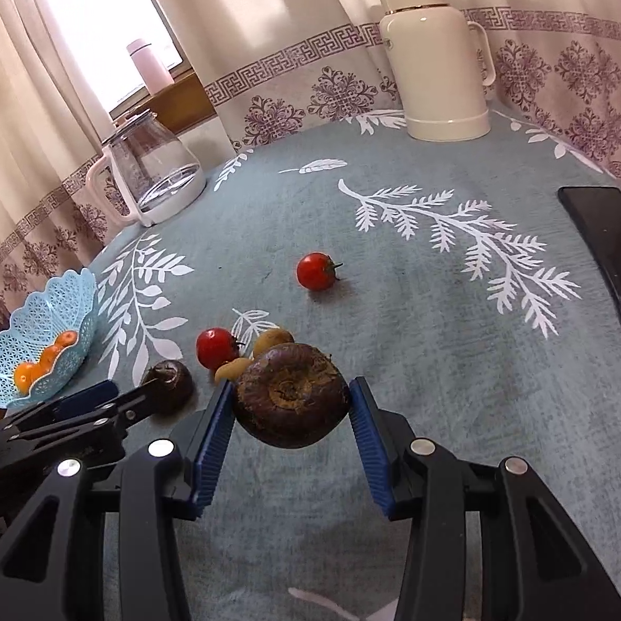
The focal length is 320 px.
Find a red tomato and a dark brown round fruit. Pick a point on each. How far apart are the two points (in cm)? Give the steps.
Red tomato: at (217, 346), depth ≈ 21.1 cm
Dark brown round fruit: at (293, 396), depth ≈ 10.6 cm
Gap across the image ≈ 5.1 cm
Depth gap = 21.1 - 10.6 = 10.5 cm
Total distance = √(gap across the image² + depth gap²) = √(5.1² + 10.5²) = 11.7 cm
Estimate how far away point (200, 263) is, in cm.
34.3
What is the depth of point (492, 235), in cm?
20.3
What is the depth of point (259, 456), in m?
0.160
